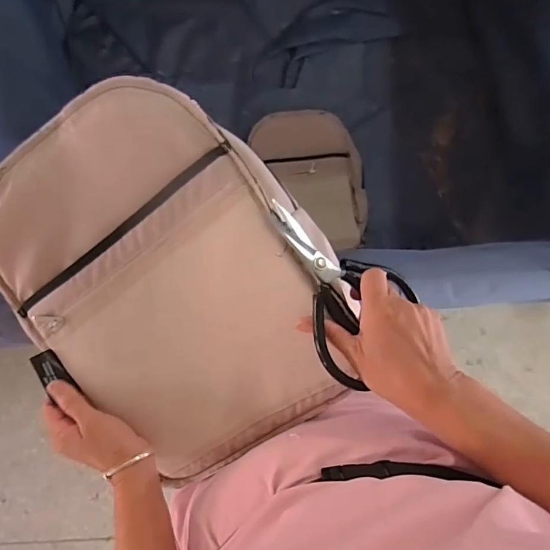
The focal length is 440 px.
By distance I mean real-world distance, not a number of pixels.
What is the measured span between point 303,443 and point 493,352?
1099 mm

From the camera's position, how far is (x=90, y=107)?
407 mm

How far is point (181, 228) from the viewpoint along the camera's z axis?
0.419 meters

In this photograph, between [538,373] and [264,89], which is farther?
[538,373]

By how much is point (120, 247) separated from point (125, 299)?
2.02 inches

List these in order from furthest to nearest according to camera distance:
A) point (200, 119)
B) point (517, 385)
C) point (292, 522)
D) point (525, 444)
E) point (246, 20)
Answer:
point (517, 385) → point (246, 20) → point (200, 119) → point (525, 444) → point (292, 522)

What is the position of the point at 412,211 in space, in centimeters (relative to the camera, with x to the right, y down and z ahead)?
(34.1, -15.7, 123.2)

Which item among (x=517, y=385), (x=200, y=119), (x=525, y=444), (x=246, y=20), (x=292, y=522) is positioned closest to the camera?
(x=292, y=522)

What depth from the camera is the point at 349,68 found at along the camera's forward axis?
1209mm

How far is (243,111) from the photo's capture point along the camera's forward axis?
115.3 cm

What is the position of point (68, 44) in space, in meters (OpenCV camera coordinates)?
(-0.520, -0.569, 1.099)

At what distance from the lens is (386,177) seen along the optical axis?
124.1 centimetres

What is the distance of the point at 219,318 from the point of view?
0.436m

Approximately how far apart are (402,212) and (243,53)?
0.567 metres

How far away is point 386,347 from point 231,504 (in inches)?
7.74

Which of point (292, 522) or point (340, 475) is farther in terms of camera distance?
point (340, 475)

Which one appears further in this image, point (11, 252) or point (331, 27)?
point (331, 27)

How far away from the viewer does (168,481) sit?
469mm

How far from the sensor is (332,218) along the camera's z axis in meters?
1.154

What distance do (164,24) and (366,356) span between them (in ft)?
3.732

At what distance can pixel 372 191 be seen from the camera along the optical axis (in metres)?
1.238

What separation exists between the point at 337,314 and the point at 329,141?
0.834 m

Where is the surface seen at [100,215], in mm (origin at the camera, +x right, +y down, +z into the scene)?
(-170, -57, 414)
